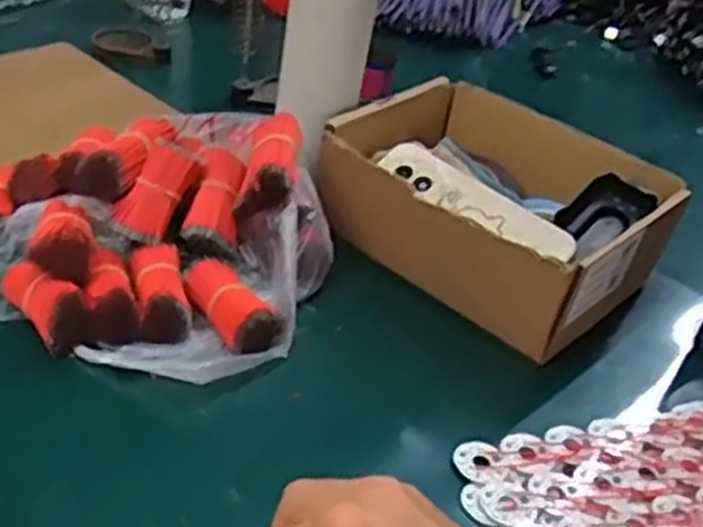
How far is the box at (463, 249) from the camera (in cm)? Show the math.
Edges: (327, 120), (643, 284)
Physical size ≈ 26.8 cm
Size in pixels = √((643 - 327)² + (284 - 120)²) = 356 px
Focal length ≈ 870 px
Distance = focal length · physical size / size in pixels = 870 · 26.8 / 356 = 65.5 cm
